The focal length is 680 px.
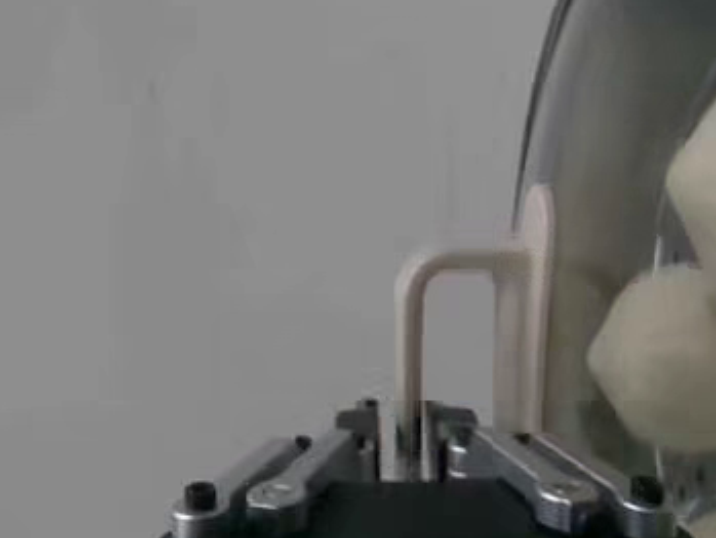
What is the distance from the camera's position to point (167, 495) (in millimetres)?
524

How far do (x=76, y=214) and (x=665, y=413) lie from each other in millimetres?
423

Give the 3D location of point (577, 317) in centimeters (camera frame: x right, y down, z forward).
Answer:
(10.4, 2.3, 31.7)

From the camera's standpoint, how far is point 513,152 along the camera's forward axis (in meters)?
0.502

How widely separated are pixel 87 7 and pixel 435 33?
0.258m

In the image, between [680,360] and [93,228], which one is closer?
[680,360]

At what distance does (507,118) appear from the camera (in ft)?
1.643

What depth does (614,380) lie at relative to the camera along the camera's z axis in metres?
0.270

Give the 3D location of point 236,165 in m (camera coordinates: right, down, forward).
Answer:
(-0.090, -0.077, 0.502)

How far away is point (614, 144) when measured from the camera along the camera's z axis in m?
0.291

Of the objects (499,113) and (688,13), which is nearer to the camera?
(688,13)

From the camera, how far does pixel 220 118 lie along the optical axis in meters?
0.500

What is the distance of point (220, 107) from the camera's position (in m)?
0.499

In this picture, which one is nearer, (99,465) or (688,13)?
(688,13)

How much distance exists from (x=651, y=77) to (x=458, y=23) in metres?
0.252

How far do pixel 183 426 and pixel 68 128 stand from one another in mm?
239

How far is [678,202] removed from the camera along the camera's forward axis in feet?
0.657

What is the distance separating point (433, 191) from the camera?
0.503m

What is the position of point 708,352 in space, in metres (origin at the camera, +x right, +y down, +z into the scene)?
(0.128, 0.030, 0.243)

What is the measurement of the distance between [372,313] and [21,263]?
267 millimetres

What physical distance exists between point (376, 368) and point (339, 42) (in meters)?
0.245
